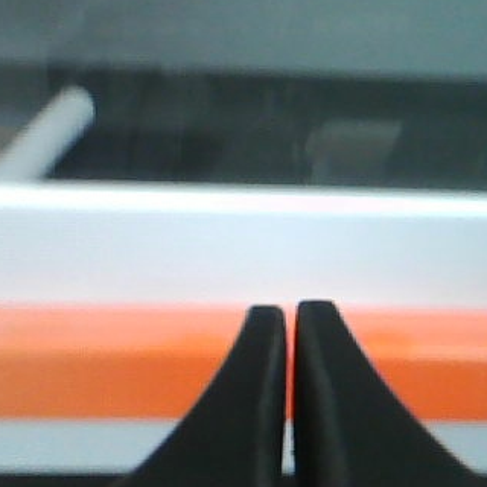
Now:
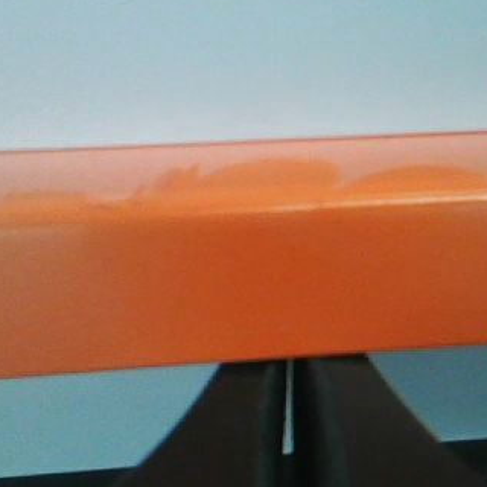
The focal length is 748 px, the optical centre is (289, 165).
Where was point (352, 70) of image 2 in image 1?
[362, 273]
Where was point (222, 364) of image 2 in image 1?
on the gripper
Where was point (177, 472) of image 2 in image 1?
on the gripper
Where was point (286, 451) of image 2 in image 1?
on the gripper
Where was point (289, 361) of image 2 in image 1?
on the gripper
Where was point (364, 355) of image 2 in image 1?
on the gripper
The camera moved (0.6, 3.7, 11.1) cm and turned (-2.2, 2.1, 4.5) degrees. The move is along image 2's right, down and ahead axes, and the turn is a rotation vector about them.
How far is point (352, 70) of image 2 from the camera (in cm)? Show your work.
Same point in image 1: (362, 273)
Lens distortion: small
Without the rotation = (362, 273) rotated by (2.2, -2.1, -4.5) degrees = (341, 239)
Shift in y = 239 - 70 = 169 px
Pixels from centre = 239 - 165 = 74 px
Depth = (focal length * move down - pixels from centre * move ahead) / shift = (748 * 3.7 - 74 * 11.1) / 169 = (2767.6 - 821.4) / 169 = 1946.2 / 169 = 11.5 cm
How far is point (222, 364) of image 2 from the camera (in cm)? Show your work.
Same point in image 1: it moves with the camera, so can't triangulate
Depth by eye ~ 9.8 cm
